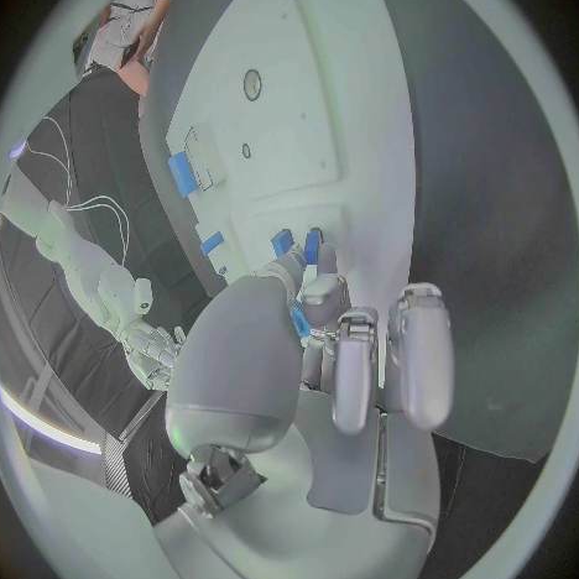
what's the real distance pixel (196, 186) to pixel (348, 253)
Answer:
26.2 centimetres
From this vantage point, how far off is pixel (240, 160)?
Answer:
15.2 centimetres
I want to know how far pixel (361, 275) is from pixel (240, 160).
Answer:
15.2 centimetres
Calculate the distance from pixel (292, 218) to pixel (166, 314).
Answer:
128.6 centimetres
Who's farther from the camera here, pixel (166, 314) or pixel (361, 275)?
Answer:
pixel (166, 314)
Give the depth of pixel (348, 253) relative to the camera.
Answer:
13.5 centimetres
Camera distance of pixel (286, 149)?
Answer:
11.5 centimetres
